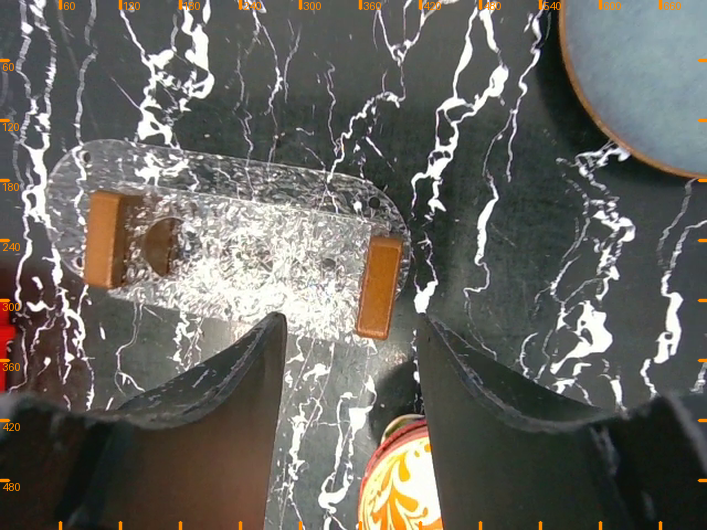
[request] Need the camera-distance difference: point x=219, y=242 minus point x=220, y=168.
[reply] -0.066 m.
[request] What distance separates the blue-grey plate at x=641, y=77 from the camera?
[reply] 0.283 m.
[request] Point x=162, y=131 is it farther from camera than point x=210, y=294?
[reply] Yes.
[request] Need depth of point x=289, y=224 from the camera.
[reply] 0.258 m.
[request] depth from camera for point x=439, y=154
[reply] 0.312 m.
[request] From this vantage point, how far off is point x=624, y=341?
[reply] 0.314 m.
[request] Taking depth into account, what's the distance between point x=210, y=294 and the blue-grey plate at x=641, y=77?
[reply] 0.313 m.
